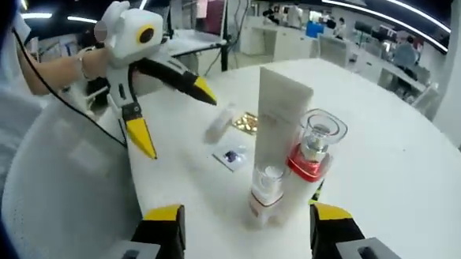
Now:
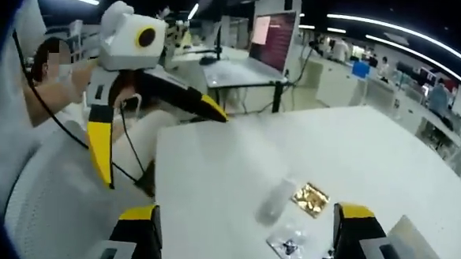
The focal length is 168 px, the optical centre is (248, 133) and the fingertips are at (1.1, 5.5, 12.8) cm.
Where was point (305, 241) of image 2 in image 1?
[244, 151]
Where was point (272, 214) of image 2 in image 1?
[215, 135]
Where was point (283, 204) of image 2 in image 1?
[224, 128]
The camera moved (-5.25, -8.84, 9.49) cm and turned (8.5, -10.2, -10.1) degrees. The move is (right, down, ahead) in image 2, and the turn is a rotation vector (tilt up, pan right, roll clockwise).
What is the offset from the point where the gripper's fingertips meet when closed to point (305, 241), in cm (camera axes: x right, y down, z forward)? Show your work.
Match in image 1: (244, 151)
Lens distortion: too large to triangulate
Estimated depth ~ 21.9 cm
Right of the camera ~ 9.2 cm
Down from the camera ~ 17.4 cm
From the fingertips = (right, down, depth) - fingertips = (9.2, 17.4, 21.9) - (1.1, 5.5, 12.8) = (8.1, 11.9, 9.1) cm
Would the fingertips close on that exact spot? no
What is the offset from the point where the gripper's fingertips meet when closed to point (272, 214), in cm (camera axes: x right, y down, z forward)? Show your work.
Match in image 1: (215, 135)
Lens distortion: too large to triangulate
Estimated depth ~ 24.1 cm
Right of the camera ~ 3.9 cm
Down from the camera ~ 12.8 cm
From the fingertips = (right, down, depth) - fingertips = (3.9, 12.8, 24.1) - (1.1, 5.5, 12.8) = (2.8, 7.3, 11.3) cm
Would the fingertips close on that exact spot? no
